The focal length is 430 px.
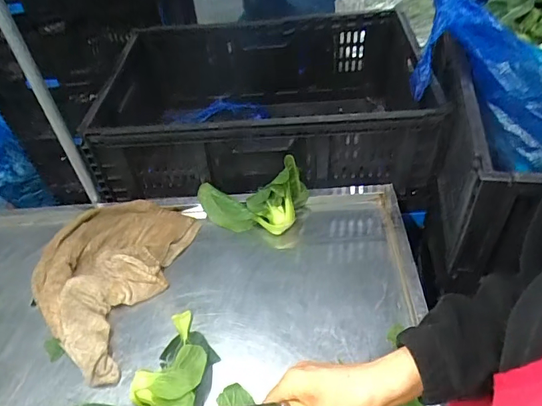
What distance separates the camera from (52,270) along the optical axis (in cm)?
68.0

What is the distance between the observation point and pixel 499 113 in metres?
0.620

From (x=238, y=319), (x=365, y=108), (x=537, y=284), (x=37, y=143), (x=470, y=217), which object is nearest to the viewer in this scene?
(x=537, y=284)

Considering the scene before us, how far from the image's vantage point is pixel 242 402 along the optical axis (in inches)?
20.95

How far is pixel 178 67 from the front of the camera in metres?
1.052

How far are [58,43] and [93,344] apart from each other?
82.8 cm

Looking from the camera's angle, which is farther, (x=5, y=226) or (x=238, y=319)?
(x=5, y=226)

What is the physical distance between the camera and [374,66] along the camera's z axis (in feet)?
3.512

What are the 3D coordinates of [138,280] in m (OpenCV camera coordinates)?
(-0.206, 0.119, 0.662)

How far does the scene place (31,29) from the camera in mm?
1042

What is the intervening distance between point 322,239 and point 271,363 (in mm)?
216

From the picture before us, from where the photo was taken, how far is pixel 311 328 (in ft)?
1.996

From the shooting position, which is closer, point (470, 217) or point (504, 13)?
point (470, 217)

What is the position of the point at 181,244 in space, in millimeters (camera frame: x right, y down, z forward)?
(-149, 68, 710)

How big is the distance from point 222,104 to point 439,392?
817 millimetres

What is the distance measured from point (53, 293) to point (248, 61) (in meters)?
0.684

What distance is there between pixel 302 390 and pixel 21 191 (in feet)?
5.177

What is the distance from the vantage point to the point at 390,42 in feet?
3.415

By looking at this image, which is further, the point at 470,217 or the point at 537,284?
the point at 470,217

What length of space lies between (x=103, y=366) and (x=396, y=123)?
0.557 meters

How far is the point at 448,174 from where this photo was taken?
731 millimetres

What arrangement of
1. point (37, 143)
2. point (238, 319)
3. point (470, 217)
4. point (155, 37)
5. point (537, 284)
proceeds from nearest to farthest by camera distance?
1. point (537, 284)
2. point (470, 217)
3. point (238, 319)
4. point (155, 37)
5. point (37, 143)

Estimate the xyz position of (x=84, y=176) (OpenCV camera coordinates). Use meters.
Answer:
(-0.324, -0.046, 0.739)
